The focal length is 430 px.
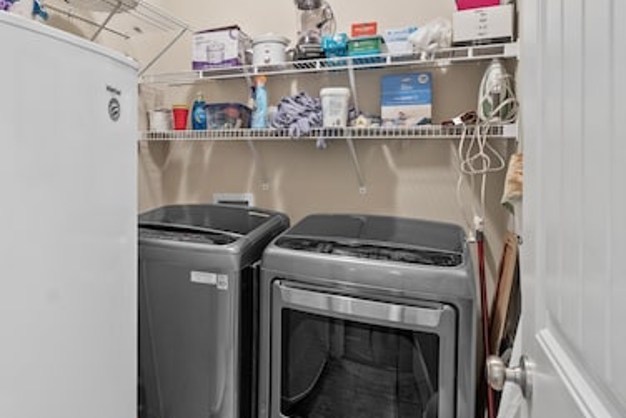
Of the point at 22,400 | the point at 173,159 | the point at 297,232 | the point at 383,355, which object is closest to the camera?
the point at 22,400

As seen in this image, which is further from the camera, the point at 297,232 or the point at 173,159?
the point at 173,159

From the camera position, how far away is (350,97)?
197 cm

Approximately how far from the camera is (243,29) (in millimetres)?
2103

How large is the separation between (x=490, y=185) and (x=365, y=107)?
0.60 m

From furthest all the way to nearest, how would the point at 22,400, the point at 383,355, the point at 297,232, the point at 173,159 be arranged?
the point at 173,159 > the point at 297,232 > the point at 383,355 > the point at 22,400

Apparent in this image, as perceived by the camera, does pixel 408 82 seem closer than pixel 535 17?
No

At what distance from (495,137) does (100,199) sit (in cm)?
150

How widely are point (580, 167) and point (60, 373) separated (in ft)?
2.98

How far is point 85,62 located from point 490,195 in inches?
65.5

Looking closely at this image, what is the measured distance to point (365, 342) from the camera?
143 centimetres

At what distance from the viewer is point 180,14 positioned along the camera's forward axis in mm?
2189

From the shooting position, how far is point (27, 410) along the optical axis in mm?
733

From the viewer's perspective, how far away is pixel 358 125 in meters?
1.80

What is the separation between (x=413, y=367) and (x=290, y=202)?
967 mm

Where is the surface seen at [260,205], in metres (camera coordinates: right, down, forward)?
(-0.28, -0.03, 2.17)

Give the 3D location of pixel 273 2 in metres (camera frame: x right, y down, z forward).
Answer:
(-0.20, -1.04, 2.06)

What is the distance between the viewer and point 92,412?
2.99ft

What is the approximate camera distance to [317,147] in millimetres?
2072

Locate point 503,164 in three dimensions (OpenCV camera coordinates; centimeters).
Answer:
(73, -20, 189)

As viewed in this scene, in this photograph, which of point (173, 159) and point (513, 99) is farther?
point (173, 159)

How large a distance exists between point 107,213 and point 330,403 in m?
0.98

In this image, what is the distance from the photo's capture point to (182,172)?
7.36 feet
